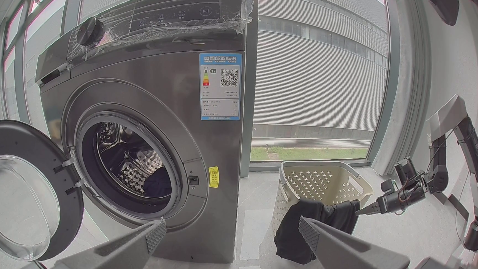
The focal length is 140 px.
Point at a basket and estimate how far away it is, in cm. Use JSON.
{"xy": [329, 182], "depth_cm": 64.4}
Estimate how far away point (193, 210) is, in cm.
34.9
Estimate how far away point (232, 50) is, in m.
0.194
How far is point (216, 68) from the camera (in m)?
0.205
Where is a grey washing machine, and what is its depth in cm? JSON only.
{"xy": [142, 86], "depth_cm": 21.5}
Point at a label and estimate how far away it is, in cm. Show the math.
Location: (219, 70)
Edge pixels: (220, 53), (220, 120)
Size in pixels = 120 - 53 = 67 px
Physical size ~ 10.8 cm
Distance = focal length * physical size / size in pixels = 140 * 10.8 / 67 = 22.6 cm
